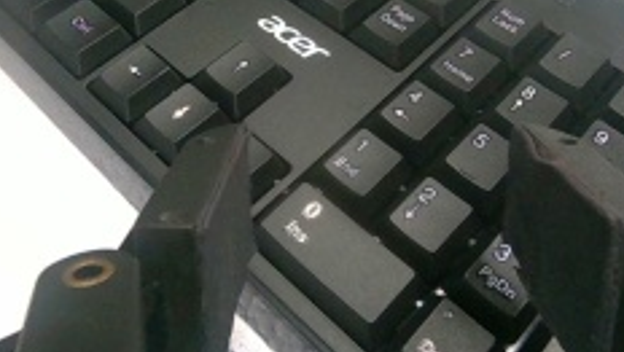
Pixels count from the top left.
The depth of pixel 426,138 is 5.2 inches.
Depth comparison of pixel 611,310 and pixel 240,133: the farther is pixel 240,133.
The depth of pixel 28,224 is 5.8 inches.
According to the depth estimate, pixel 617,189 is 2.9 inches from the camera.
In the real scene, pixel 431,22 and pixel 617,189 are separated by 3.5 inches, point to point.
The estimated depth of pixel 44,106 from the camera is 6.4 inches.
